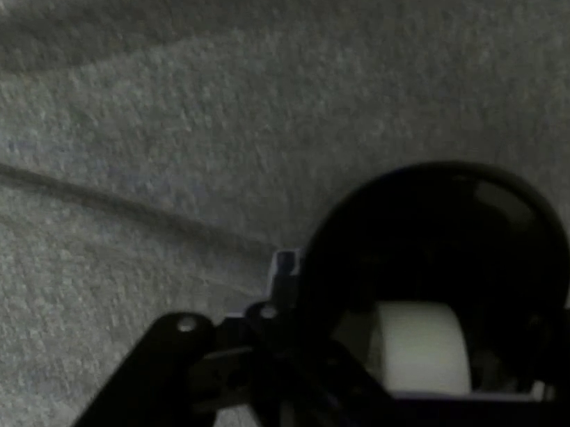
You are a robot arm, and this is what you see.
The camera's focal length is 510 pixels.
Please report the distance between the lens and the spot at pixel (x=172, y=81). (in millimetres) Format: JSON
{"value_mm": 184}
Could you work out the distance between the spot at pixel (x=131, y=248) and the spot at pixel (x=40, y=232) in millimetres? Format: JSON
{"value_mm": 34}
The spot at pixel (x=20, y=74) to the spot at pixel (x=34, y=48), how far in millimetres? Format: JSON
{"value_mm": 10}
Camera-to-spot at pixel (x=131, y=248) range in millimetres? Format: JSON
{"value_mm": 198}
is the spot at pixel (x=34, y=48) further away than 250 millimeters from cam
Format: JSON
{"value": false}
If you stretched a string from the spot at pixel (x=119, y=227) straight to the spot at pixel (x=172, y=81), how long would it be in millimetres? Format: JSON
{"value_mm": 58}
From the camera, how far is the spot at pixel (x=40, y=232) in millimetres? Format: JSON
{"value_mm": 197}
